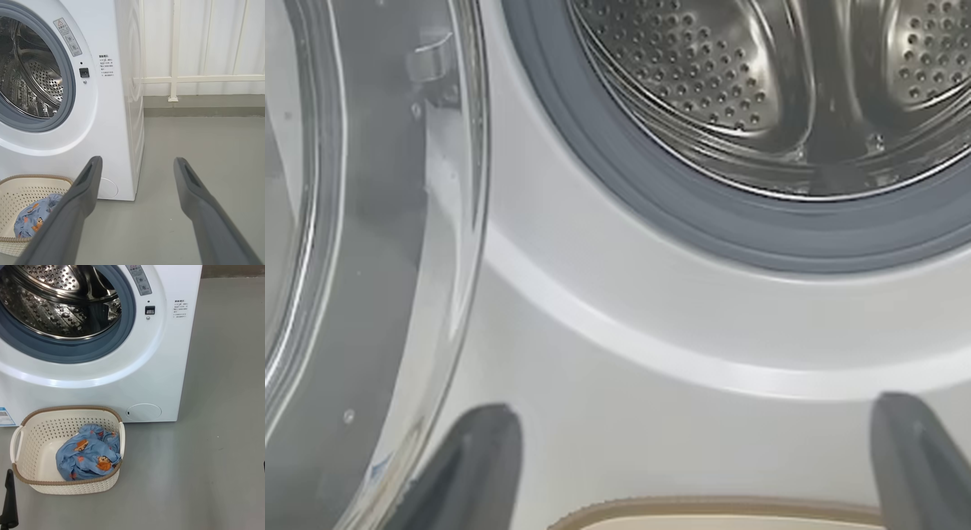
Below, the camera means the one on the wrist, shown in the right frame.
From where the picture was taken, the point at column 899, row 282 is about 49.2 centimetres away.
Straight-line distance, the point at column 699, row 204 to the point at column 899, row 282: 12.2 centimetres.
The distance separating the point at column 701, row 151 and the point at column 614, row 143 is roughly 4.8 centimetres.
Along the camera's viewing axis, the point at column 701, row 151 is 48.5 centimetres out.
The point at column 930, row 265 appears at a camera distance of 48.5 centimetres.
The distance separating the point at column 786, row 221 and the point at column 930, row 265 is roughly 8.4 centimetres.
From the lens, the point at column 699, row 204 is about 48.8 centimetres away.
